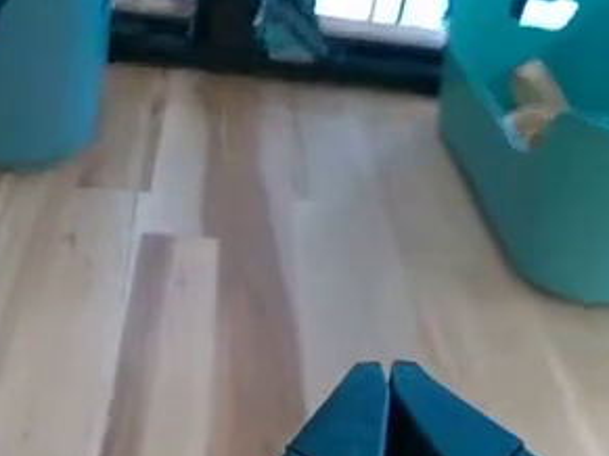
- From where this photo was taken, how far away is the surface at (151,415) (millimetres)? A rough figure will do. Use a full sentence.
- Relative to the camera, the surface at (151,415) sits at a depth of 295 millimeters.
- What's the additional depth of the surface at (281,256) compared with the surface at (36,377) (millimetres)? A rough figure will do. Use a full sentence.
- Compared with the surface at (36,377), the surface at (281,256) is farther from the lens by 94 millimeters.
- How far away from the viewer does the surface at (294,350) sit (millimetres)? A rough figure will do. Use a full sentence.
- The camera depth at the surface at (294,350) is 338 millimeters.
- How far does the camera sit from the surface at (271,132) (millimetres)? A rough figure will do. Use a full sentence.
- Along the camera's viewing axis, the surface at (271,132) is 512 millimeters out.
- Tell me the distance from the viewpoint to the surface at (199,130). Answer in millimetres. A rough figure will do. Use a full sentence.
- The surface at (199,130) lies at roughly 500 millimeters from the camera.
